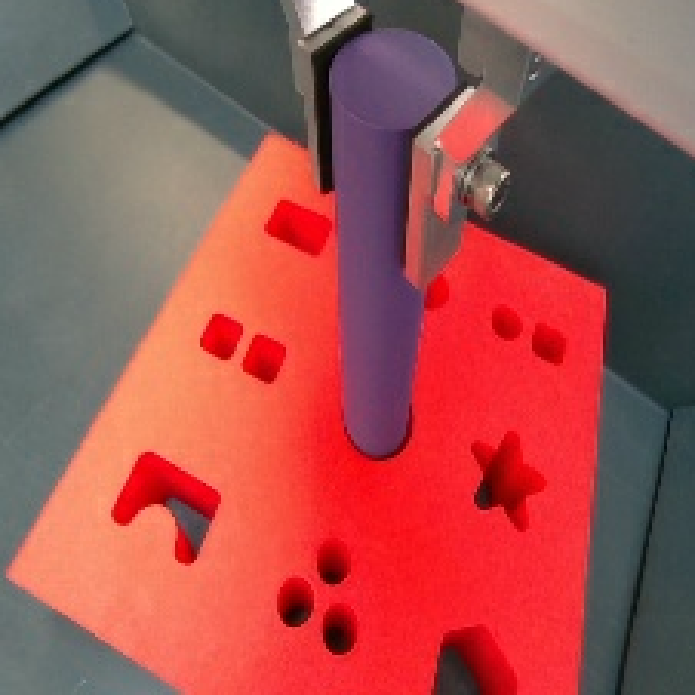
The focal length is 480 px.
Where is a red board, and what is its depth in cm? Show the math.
Location: (318, 567)
Endpoints: (130, 366), (584, 579)
Size in the image = √((584 − 130)² + (579 − 366)²) = 501 px
Real size ≈ 22.8 cm
Depth = focal length × real size ÷ size in the image = 480 × 22.8 ÷ 501 = 21.8 cm
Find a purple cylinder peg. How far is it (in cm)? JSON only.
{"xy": [382, 84], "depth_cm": 12.4}
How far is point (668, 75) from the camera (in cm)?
6.1
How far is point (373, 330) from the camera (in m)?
0.17
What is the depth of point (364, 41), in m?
0.13
